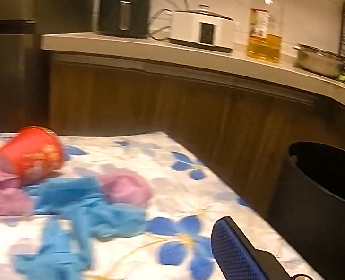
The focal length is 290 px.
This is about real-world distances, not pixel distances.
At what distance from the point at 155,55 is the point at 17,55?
41.6 centimetres

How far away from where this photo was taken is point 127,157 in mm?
495

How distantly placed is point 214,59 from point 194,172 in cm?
48.0

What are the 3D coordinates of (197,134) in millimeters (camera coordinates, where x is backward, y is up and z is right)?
(-963, 18, 82)

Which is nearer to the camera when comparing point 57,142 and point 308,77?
point 57,142

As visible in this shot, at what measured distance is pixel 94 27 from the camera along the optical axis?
1.361 m

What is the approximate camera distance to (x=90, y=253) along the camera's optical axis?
0.239 metres

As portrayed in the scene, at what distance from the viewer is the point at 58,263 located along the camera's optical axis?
0.647ft

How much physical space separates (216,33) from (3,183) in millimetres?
981

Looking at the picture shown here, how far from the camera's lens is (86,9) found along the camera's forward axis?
121.4cm

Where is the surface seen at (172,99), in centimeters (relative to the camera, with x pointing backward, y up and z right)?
(-92.5, 12.9, 0.3)

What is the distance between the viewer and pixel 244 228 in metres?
0.356

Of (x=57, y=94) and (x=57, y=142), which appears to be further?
(x=57, y=94)

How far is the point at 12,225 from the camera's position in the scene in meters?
0.255

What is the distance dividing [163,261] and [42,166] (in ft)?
0.604

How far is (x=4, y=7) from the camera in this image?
0.692 m

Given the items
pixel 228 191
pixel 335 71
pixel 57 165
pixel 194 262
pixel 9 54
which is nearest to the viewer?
pixel 194 262
